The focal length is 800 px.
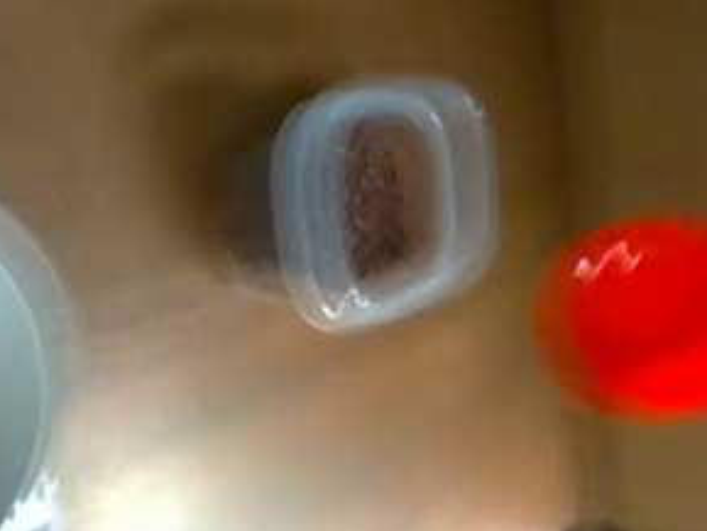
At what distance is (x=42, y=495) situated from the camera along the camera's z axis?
30.9 centimetres

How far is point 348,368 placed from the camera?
0.52 metres

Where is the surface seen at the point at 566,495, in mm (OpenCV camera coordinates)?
(206, 229, 830)

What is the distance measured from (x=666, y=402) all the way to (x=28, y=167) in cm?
25.5

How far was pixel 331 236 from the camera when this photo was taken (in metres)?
0.39

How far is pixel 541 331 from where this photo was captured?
2.518 ft

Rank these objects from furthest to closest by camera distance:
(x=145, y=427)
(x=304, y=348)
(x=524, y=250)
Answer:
(x=524, y=250)
(x=304, y=348)
(x=145, y=427)

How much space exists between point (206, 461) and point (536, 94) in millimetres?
474

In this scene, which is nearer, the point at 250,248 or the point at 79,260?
the point at 79,260

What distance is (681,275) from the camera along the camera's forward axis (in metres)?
0.26

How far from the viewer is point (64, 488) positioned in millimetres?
343

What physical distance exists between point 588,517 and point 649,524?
0.188 ft

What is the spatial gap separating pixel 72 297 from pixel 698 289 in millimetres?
244

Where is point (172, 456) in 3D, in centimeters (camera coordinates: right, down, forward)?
(-9.3, 9.8, 39.7)

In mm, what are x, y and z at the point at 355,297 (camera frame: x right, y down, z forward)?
(0, 16, 408)

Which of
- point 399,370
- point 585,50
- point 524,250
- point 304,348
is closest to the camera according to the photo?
point 304,348

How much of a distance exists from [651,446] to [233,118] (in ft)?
1.93

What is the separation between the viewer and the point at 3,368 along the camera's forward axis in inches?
10.08

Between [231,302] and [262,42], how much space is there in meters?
0.15

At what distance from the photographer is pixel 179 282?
0.40 meters

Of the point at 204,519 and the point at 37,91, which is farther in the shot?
the point at 204,519

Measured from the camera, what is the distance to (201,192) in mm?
412

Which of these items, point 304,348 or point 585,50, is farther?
point 585,50
